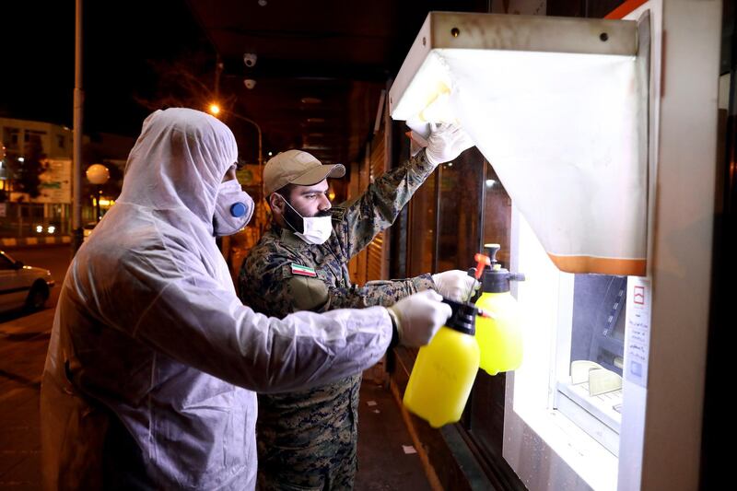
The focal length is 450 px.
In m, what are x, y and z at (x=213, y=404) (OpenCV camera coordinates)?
(-0.56, 0.58, 1.62)

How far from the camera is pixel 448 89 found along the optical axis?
5.14ft

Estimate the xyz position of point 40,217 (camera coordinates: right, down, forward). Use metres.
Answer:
(-34.69, -2.92, 47.31)

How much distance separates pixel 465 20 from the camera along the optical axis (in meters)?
1.24

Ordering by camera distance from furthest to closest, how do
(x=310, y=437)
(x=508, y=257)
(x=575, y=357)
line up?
(x=508, y=257) → (x=310, y=437) → (x=575, y=357)

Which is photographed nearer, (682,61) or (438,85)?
(682,61)

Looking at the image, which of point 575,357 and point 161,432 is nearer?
point 161,432

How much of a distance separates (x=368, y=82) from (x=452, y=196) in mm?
2500

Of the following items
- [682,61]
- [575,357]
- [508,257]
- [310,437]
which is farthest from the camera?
[508,257]

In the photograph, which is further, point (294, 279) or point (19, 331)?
point (19, 331)

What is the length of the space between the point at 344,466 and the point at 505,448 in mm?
963

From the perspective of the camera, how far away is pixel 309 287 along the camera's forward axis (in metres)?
2.30

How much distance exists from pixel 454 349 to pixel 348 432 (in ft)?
4.73

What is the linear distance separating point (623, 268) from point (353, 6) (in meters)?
3.38

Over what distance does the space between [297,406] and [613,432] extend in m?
1.53

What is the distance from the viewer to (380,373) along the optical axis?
634 cm

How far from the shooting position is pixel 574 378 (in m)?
1.96

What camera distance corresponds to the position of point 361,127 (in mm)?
9133

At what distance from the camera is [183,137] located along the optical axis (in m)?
1.63

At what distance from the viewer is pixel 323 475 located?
2.50 m

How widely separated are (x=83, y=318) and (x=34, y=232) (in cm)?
5554

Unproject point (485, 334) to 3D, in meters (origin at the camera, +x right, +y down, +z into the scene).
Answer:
(0.44, 0.34, 1.71)

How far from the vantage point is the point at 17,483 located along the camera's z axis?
3898mm
